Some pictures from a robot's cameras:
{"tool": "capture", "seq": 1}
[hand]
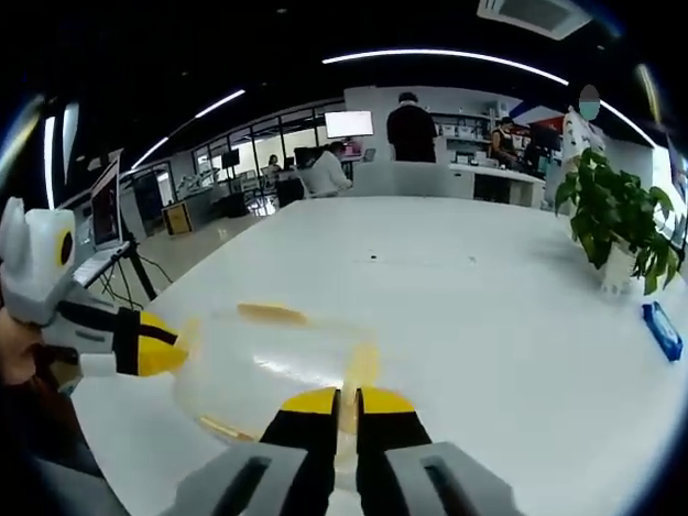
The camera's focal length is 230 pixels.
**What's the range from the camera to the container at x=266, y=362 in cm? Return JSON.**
{"answer_cm": 24}

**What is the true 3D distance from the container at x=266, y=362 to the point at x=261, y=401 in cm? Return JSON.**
{"answer_cm": 5}

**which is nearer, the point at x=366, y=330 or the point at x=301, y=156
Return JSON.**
{"answer": "point at x=366, y=330"}

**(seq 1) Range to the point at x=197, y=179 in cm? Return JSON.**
{"answer_cm": 403}

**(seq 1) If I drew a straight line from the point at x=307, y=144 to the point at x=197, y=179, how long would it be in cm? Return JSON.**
{"answer_cm": 249}

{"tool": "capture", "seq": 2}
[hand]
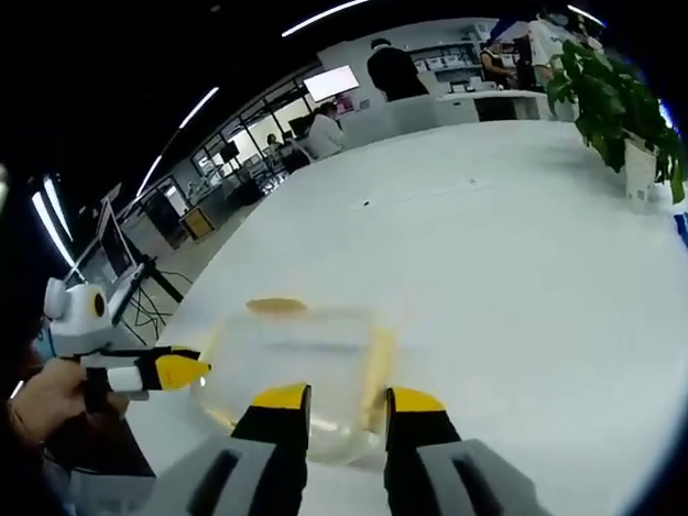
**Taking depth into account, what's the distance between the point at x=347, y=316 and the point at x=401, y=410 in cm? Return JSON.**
{"answer_cm": 17}

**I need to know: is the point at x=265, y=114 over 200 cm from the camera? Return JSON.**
{"answer": true}

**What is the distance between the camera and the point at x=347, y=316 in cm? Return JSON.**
{"answer_cm": 25}

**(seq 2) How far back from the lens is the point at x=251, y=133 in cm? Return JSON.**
{"answer_cm": 442}

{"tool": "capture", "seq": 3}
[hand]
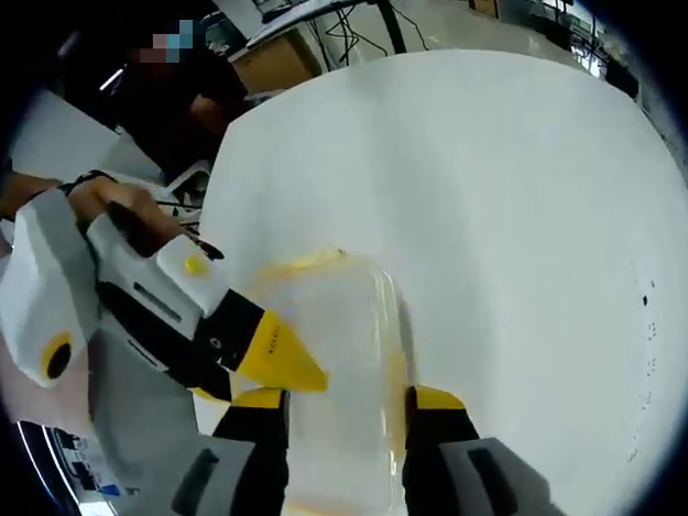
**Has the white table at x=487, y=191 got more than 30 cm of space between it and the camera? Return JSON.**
{"answer": false}

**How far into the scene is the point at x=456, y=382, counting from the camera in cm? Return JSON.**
{"answer_cm": 15}

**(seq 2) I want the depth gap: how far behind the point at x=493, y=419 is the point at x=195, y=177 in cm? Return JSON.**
{"answer_cm": 449}

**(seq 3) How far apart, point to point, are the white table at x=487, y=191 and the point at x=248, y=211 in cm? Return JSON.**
{"answer_cm": 27}

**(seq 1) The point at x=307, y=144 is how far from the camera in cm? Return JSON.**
{"answer_cm": 459}

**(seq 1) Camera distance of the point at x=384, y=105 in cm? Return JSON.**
{"answer_cm": 361}

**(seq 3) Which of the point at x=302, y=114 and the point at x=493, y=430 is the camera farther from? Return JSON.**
{"answer": "point at x=302, y=114"}

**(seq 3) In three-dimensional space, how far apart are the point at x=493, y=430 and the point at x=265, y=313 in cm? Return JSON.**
{"answer_cm": 20}

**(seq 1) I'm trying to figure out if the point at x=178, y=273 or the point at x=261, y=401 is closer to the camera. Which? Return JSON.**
{"answer": "point at x=261, y=401"}

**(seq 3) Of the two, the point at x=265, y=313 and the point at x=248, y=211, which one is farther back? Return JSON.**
{"answer": "point at x=248, y=211"}

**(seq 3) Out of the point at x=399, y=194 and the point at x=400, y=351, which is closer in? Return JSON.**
{"answer": "point at x=400, y=351"}

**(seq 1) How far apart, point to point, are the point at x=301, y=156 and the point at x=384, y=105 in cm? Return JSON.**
{"answer_cm": 189}

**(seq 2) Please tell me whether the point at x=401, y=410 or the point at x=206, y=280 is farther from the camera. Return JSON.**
{"answer": "point at x=206, y=280"}

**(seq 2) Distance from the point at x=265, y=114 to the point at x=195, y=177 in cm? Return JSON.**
{"answer_cm": 226}

